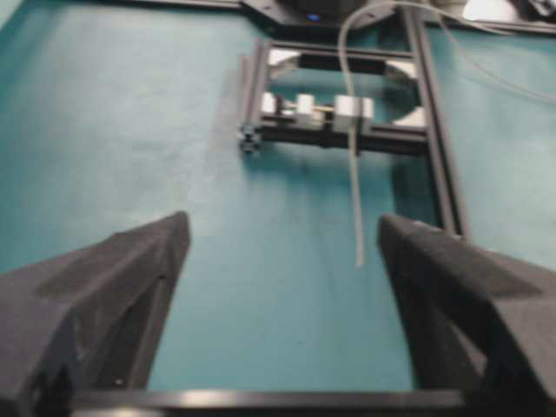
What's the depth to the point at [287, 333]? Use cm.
It's 38.0 cm away.

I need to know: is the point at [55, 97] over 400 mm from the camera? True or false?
true

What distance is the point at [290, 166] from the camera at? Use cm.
Roughly 50.2 cm from the viewpoint.

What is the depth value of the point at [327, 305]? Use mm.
398 mm.

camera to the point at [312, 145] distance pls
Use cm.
Roughly 50.5 cm from the viewpoint.

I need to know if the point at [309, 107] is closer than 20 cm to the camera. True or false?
false

